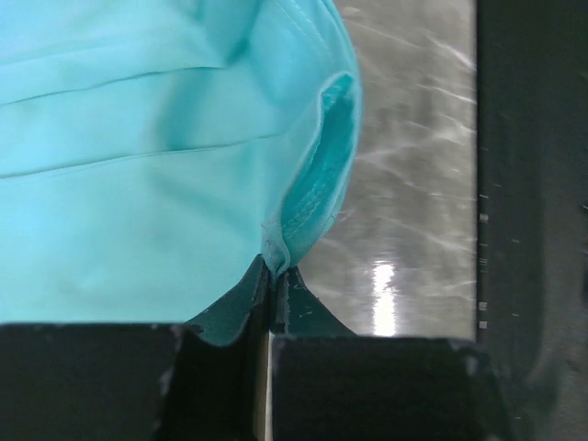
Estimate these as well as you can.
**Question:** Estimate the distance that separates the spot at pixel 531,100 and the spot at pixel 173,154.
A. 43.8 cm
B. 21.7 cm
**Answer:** B

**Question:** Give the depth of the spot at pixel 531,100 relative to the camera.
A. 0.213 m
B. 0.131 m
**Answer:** A

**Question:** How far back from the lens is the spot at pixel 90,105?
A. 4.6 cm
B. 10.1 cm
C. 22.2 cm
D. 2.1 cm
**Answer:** C

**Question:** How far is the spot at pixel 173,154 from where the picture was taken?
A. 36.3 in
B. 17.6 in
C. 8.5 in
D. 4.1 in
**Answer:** C

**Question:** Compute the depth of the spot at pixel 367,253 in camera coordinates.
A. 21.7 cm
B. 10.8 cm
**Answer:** A

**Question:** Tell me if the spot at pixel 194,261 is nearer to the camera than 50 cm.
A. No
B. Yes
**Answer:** B

